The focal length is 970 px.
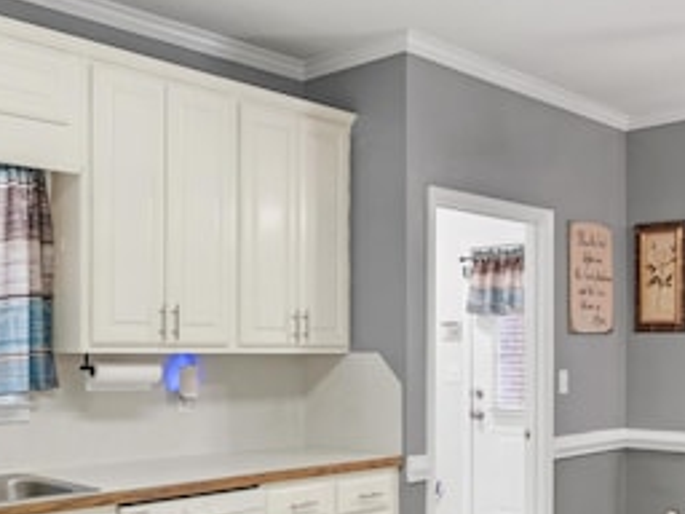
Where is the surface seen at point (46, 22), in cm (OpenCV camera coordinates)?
(-108, -83, 361)

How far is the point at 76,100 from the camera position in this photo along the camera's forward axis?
3294 millimetres

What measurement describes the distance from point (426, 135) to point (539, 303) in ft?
3.86

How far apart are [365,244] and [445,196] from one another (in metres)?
0.40

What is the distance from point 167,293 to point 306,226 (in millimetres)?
752

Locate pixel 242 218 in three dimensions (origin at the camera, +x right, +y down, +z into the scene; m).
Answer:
(-0.39, -0.14, 3.78)

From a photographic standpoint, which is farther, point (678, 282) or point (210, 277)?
point (678, 282)

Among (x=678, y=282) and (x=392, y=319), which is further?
(x=678, y=282)

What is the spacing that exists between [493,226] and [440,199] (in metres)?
2.08

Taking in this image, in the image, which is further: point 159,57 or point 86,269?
point 159,57

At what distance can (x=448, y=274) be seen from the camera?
21.0 feet

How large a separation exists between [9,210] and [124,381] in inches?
28.7

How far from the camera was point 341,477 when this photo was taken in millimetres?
3691

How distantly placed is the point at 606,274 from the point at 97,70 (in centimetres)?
303

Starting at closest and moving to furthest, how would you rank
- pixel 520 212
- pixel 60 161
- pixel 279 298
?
pixel 60 161 < pixel 279 298 < pixel 520 212

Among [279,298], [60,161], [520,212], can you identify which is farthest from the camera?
[520,212]

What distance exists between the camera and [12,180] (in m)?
3.27

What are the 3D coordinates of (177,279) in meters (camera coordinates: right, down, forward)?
(-0.61, 0.09, 3.54)

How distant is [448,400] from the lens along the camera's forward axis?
251 inches

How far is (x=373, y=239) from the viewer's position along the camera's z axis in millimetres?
4123

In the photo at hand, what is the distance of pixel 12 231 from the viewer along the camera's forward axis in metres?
3.26

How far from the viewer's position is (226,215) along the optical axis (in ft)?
12.2

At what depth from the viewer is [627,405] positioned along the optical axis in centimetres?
537
